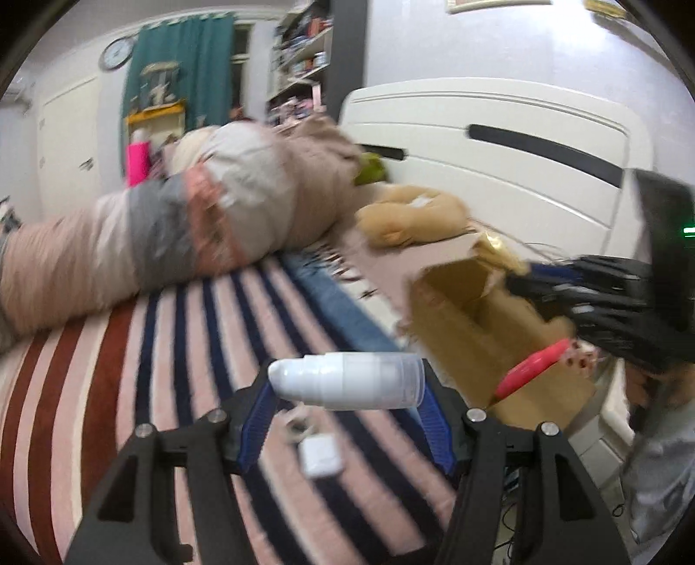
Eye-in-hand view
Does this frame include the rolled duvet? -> yes
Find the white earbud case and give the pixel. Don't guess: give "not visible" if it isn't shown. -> x=320, y=454
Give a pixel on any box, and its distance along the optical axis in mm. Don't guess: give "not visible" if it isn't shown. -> x=474, y=330, 204 mm
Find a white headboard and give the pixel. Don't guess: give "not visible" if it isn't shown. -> x=521, y=161
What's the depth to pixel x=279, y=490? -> approximately 222 mm
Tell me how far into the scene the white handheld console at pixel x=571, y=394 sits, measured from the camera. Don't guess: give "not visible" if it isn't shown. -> not visible
